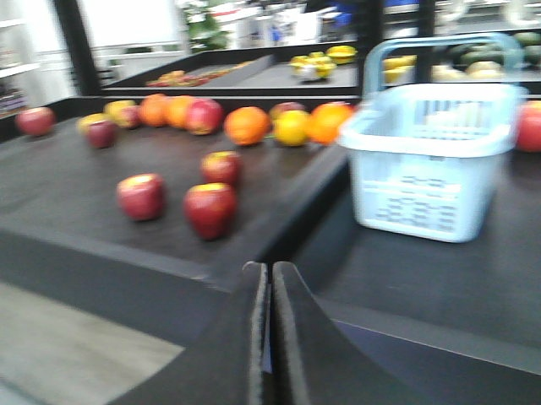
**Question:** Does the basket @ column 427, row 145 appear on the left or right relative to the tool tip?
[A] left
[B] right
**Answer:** B

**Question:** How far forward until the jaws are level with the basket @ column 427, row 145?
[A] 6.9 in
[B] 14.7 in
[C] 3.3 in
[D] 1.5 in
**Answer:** B

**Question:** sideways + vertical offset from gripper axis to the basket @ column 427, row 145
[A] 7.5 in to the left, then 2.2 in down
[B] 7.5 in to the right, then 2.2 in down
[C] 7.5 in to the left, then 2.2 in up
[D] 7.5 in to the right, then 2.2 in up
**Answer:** B

